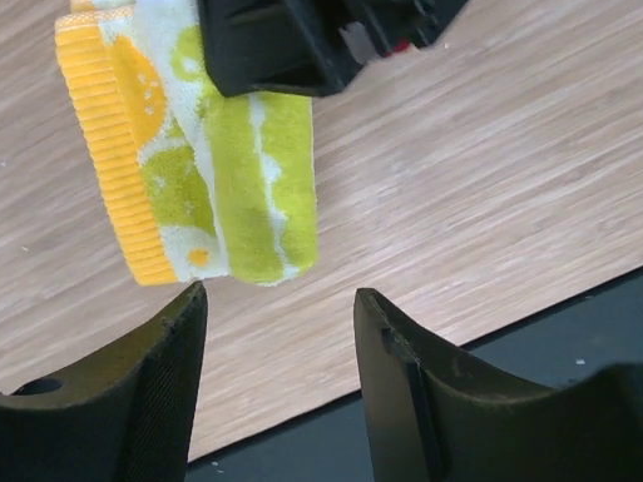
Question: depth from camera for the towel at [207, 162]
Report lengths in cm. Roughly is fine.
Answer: 19 cm

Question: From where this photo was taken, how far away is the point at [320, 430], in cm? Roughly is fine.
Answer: 29 cm

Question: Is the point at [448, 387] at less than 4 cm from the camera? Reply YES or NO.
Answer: NO

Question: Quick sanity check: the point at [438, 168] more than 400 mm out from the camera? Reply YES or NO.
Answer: NO

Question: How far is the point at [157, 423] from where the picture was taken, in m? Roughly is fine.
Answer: 0.09 m

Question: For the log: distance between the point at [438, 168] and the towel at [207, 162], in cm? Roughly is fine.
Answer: 11 cm

